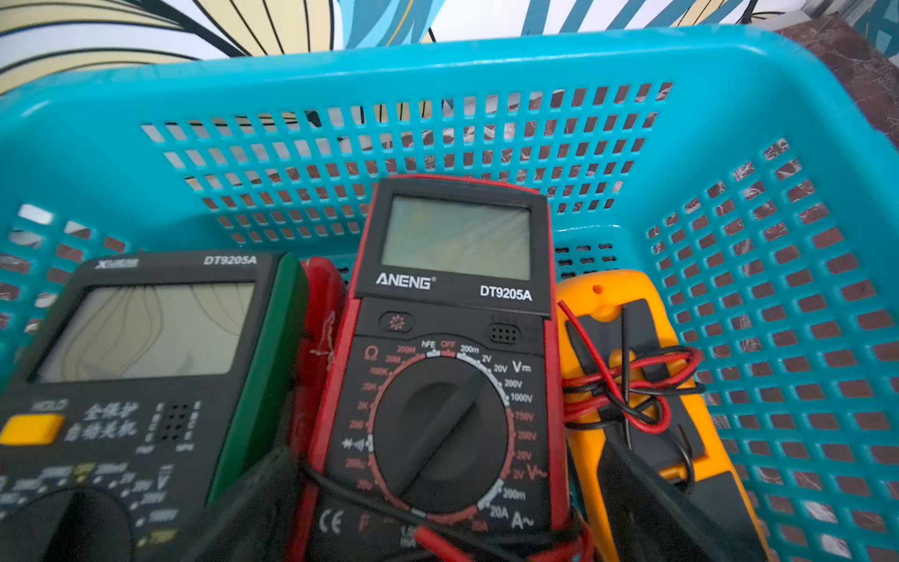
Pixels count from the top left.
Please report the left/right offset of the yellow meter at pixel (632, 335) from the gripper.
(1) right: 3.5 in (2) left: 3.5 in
1
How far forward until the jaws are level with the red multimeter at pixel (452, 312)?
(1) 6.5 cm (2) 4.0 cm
2
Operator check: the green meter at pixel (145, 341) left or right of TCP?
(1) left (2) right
1
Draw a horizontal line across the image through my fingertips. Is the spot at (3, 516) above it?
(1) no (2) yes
1
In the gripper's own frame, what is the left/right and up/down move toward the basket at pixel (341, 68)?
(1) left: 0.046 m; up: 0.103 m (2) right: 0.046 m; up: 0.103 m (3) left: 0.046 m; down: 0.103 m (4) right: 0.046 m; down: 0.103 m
1
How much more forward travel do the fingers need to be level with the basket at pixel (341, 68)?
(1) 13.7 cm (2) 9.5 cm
2
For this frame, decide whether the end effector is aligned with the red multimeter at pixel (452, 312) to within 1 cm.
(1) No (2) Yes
1
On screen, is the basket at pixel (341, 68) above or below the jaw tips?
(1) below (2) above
2
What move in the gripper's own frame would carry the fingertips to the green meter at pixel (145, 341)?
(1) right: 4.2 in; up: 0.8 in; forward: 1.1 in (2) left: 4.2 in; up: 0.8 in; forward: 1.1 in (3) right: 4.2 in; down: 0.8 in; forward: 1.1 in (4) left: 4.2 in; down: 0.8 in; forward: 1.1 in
2
